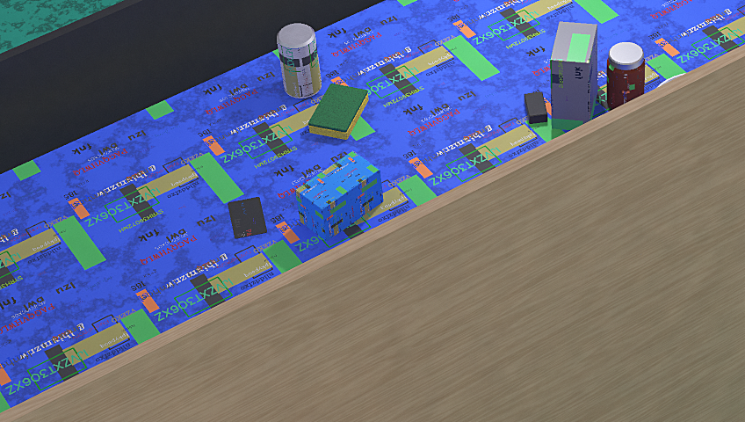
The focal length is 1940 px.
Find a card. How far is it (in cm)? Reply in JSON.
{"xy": [247, 217], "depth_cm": 316.9}
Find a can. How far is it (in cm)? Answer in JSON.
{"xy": [299, 61], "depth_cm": 330.1}
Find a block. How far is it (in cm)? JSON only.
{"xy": [535, 107], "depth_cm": 327.3}
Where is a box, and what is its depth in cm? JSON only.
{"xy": [574, 75], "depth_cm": 316.5}
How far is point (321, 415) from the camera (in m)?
2.655
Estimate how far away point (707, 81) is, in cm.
267.9
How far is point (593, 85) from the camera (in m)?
3.237
